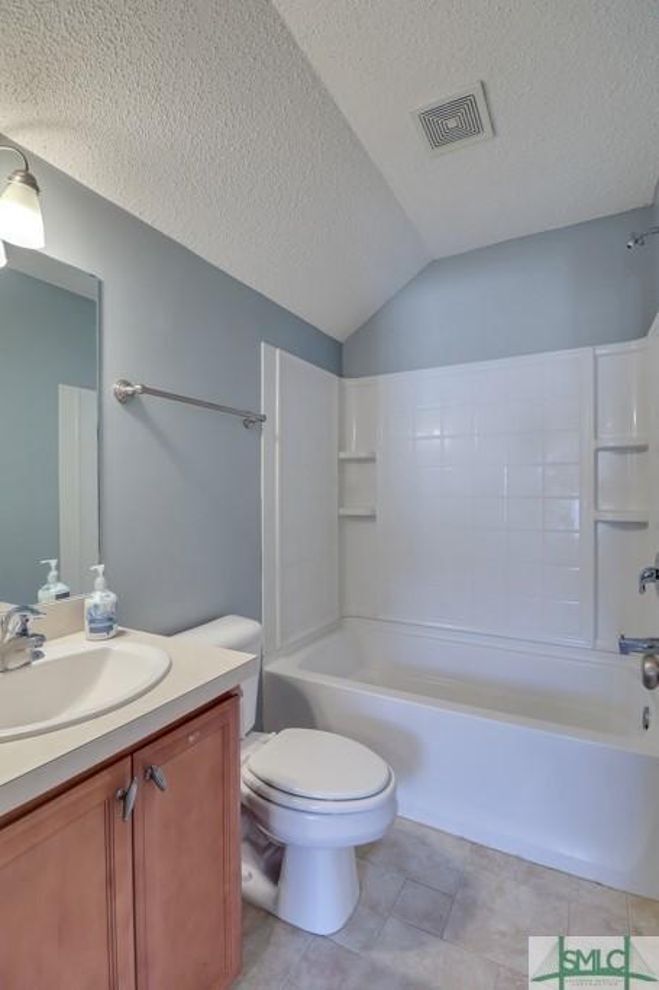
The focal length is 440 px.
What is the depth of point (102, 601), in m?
1.171
